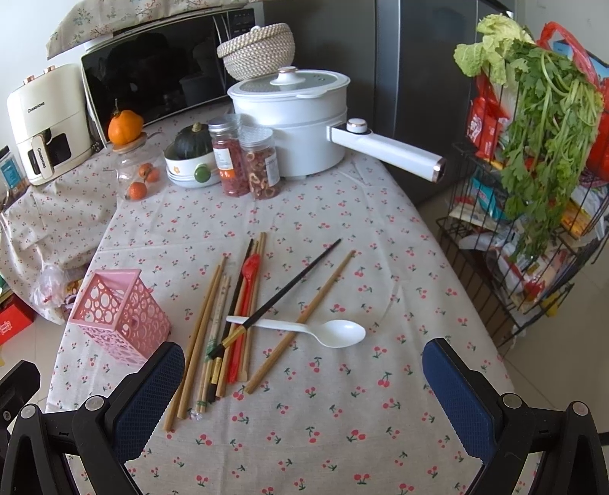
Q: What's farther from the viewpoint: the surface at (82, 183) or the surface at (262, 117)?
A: surface at (82, 183)
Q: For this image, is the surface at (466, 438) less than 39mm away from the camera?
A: no
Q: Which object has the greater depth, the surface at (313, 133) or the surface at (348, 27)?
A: surface at (348, 27)
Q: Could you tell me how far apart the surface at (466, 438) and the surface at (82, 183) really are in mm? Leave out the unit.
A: 840
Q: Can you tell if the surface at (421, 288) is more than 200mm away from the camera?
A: yes
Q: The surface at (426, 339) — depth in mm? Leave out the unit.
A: 285
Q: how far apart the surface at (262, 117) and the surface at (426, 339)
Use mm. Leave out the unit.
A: 412
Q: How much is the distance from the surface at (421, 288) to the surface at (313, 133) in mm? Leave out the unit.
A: 311
